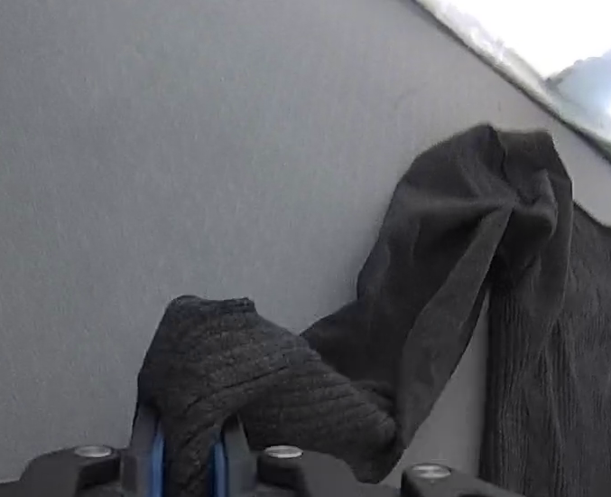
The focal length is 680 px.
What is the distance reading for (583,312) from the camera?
0.496 meters

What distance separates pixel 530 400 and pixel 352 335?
5.57 inches

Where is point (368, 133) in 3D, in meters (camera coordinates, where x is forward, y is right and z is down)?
(0.465, 0.045, -0.079)

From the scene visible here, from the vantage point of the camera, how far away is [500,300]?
42.3cm

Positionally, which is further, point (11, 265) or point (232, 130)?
point (232, 130)

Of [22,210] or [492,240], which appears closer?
[22,210]

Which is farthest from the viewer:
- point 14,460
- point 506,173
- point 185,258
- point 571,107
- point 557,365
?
point 571,107

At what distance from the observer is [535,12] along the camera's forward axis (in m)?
0.626

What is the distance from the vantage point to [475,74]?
62.1cm

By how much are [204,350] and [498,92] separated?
555 millimetres

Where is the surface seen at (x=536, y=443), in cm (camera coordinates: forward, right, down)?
(39.1, 14.6, 11.7)

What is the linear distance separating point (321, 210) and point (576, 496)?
0.807ft

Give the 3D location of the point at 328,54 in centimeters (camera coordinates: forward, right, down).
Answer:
(49.0, 2.0, -14.3)

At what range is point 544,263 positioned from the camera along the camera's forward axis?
0.457m

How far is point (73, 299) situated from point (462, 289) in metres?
0.212

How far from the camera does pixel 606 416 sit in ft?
1.516

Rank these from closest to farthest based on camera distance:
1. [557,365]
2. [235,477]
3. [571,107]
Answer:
1. [235,477]
2. [557,365]
3. [571,107]

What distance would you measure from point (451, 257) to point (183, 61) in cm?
19.9

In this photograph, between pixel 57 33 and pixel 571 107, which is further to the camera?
pixel 571 107

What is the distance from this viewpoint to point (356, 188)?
16.68 inches

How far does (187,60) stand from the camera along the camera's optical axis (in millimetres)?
398

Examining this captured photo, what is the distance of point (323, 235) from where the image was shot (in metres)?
0.385

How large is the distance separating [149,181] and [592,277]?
15.53 inches
